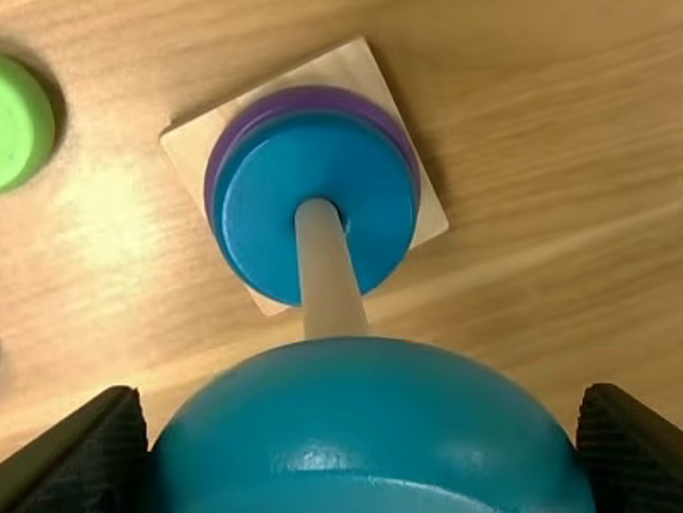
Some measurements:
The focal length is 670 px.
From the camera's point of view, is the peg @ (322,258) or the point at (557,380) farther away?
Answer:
the point at (557,380)
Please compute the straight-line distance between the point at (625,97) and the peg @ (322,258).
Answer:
17.3 centimeters
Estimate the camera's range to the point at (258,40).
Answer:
24.9 centimeters
